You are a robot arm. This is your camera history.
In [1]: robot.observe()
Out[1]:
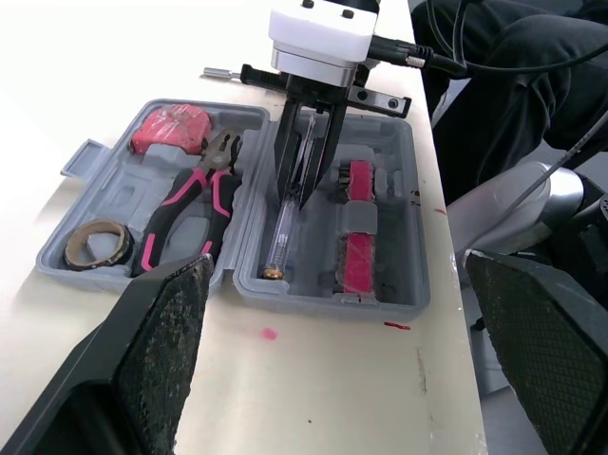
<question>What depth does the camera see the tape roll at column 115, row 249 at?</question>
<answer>Roughly 234 millimetres from the viewpoint.</answer>
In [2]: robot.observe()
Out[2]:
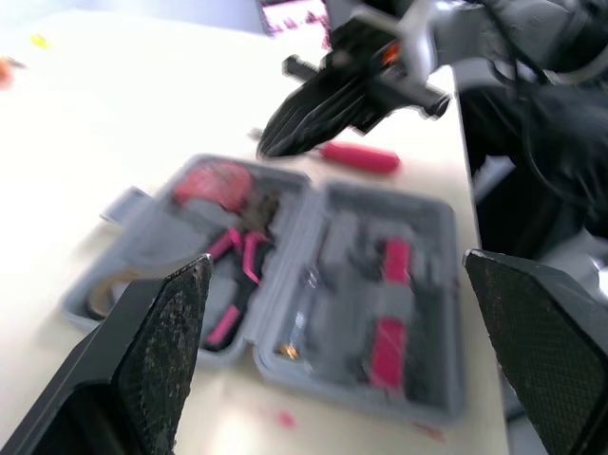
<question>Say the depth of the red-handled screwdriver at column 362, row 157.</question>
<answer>It's about 387 millimetres away.</answer>
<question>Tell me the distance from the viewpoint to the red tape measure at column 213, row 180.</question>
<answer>Roughly 321 millimetres.</answer>
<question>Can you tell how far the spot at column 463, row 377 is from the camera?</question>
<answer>That's 209 millimetres.</answer>
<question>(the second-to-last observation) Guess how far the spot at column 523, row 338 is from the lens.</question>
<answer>The camera is 76 millimetres from the spot at column 523, row 338.</answer>
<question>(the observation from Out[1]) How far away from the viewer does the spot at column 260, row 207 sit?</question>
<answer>It's about 257 millimetres away.</answer>
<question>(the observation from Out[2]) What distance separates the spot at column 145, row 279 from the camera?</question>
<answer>75 millimetres.</answer>
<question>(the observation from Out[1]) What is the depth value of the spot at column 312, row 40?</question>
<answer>Approximately 159 millimetres.</answer>
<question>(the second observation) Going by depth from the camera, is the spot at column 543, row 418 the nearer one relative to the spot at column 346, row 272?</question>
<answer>Yes.</answer>
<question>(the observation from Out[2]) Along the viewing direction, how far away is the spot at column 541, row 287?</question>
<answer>That's 70 millimetres.</answer>
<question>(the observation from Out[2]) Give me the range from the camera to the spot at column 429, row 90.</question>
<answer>Looks like 204 millimetres.</answer>
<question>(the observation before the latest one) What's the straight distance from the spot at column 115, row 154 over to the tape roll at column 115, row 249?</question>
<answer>The distance is about 93 millimetres.</answer>
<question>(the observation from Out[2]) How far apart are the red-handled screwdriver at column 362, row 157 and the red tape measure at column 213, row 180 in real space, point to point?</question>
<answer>~155 millimetres</answer>
